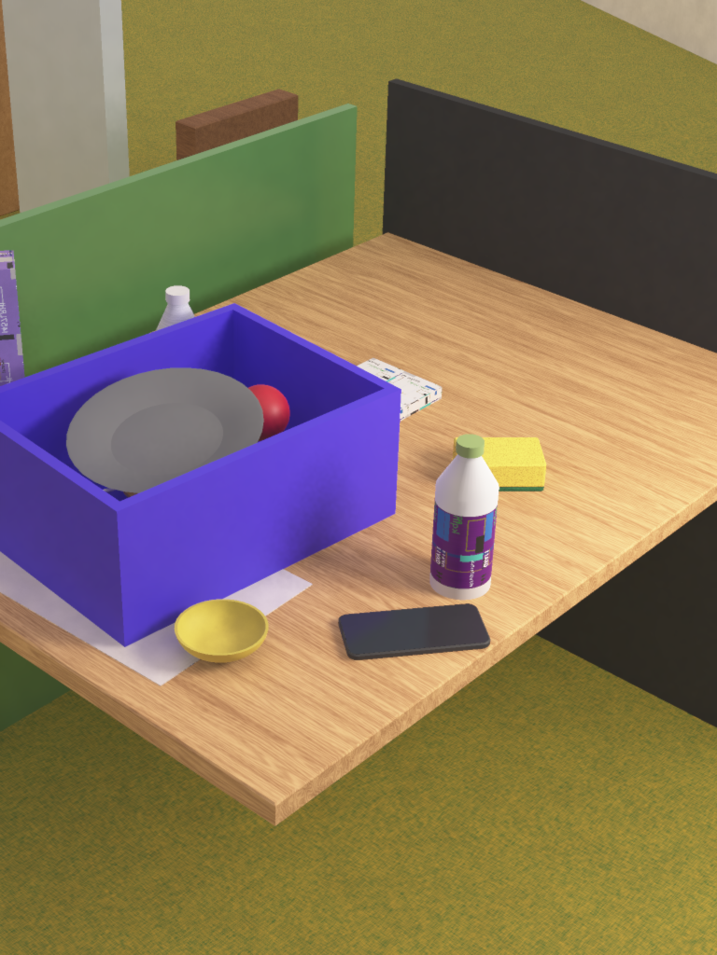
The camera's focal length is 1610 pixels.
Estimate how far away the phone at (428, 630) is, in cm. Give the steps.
Actual span: about 15.4 cm
Edge pixels: (343, 638), (483, 625)
Span in pixels = sqrt((483 - 343)^2 + (638 - 625)^2) = 141 px
Distance = focal length * actual span / span in pixels = 1610 * 15.4 / 141 = 175.8 cm
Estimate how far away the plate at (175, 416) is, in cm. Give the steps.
Actual span: about 22.0 cm
Edge pixels: (72, 461), (245, 387)
Span in pixels = sqrt((245 - 72)^2 + (461 - 387)^2) = 188 px
Distance = focal length * actual span / span in pixels = 1610 * 22.0 / 188 = 188.4 cm
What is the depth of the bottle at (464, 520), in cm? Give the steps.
Actual span: about 19.2 cm
Edge pixels: (459, 599), (471, 433)
Span in pixels = sqrt((471 - 459)^2 + (599 - 433)^2) = 166 px
Distance = focal length * actual span / span in pixels = 1610 * 19.2 / 166 = 186.2 cm
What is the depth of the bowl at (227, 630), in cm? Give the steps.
Actual span: about 9.7 cm
Edge pixels: (175, 630), (267, 630)
Span in pixels = 267 - 175 = 92 px
Distance = focal length * actual span / span in pixels = 1610 * 9.7 / 92 = 169.7 cm
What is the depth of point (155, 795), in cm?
243.6
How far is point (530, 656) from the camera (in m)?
2.757
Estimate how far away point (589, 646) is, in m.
2.733
